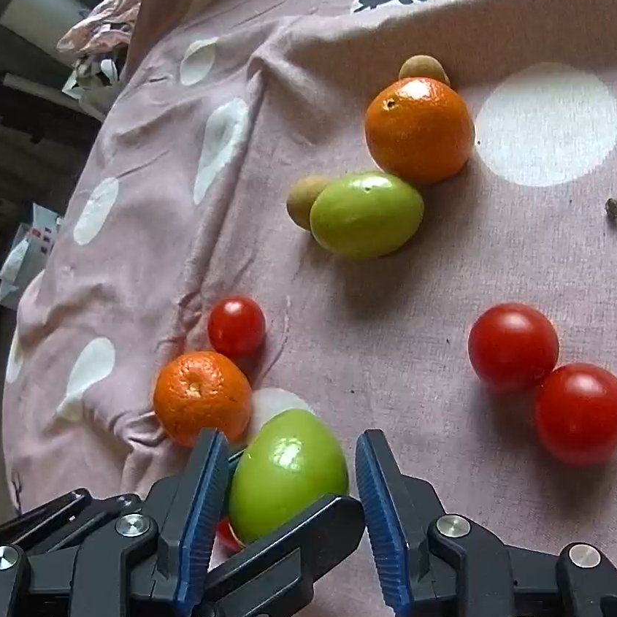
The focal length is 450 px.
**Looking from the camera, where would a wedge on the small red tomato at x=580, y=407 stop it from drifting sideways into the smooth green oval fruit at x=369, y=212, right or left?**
Left

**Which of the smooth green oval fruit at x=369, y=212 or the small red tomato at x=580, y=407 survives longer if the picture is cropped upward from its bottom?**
The smooth green oval fruit

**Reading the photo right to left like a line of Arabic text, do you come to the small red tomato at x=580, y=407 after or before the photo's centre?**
Before

